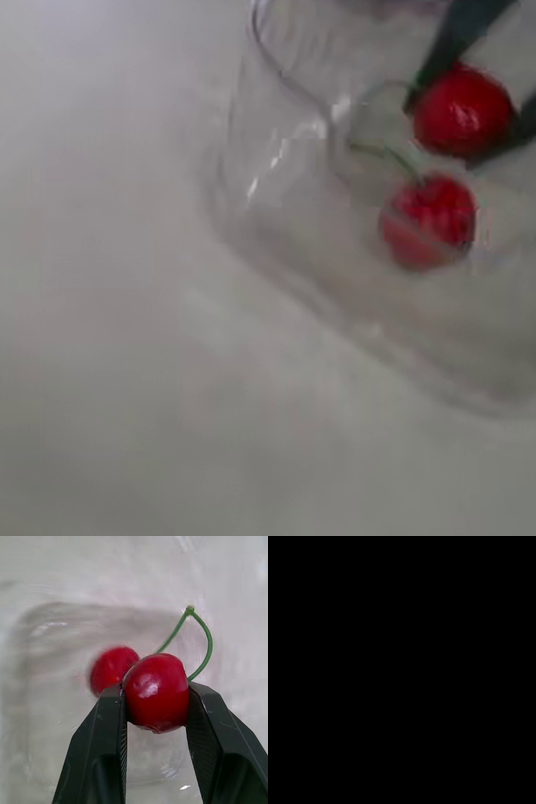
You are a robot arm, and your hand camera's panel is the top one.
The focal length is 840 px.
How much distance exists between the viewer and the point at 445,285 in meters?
0.295

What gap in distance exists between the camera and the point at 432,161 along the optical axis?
1.088 ft

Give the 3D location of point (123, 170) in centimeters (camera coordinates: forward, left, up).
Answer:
(28.9, 5.1, 3.4)

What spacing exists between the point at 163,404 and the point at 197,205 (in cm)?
7.9

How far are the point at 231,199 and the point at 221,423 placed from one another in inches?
3.43

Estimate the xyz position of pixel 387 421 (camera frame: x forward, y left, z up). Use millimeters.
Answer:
(253, -34, -44)

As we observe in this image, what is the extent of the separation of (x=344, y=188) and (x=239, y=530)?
0.138 m

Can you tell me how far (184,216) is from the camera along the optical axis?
283 mm

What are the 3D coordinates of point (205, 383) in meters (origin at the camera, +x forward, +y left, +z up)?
(0.244, 0.018, -0.033)

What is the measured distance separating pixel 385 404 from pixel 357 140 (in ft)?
0.384

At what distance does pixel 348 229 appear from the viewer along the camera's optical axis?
300mm

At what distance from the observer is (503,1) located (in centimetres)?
26.5

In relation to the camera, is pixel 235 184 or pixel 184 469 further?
pixel 235 184

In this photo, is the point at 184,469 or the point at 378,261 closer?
the point at 184,469

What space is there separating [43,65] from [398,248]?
15.1cm

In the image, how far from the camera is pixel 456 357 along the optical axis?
0.904 ft

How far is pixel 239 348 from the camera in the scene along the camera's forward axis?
0.256 m

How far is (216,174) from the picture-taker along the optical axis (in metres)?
0.299

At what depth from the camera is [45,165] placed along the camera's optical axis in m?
0.281
